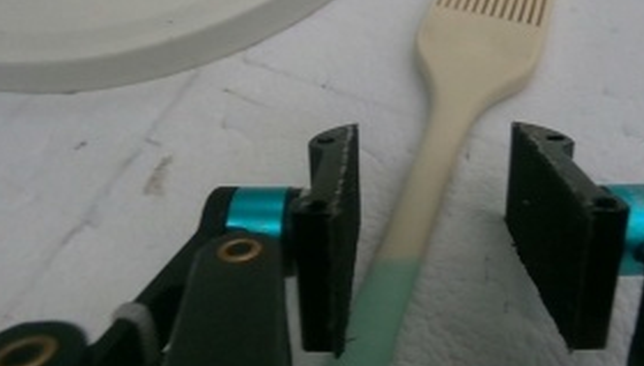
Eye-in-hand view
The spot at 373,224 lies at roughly 11 cm from the camera.
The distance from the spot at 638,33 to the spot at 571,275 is 9 cm.
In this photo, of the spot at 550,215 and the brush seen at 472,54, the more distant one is the brush seen at 472,54.
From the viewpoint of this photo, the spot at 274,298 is 6 cm away.
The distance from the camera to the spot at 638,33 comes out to 12 cm.
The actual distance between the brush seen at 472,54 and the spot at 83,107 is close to 10 cm.
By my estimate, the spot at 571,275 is 7 cm from the camera.
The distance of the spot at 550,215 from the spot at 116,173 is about 10 cm.
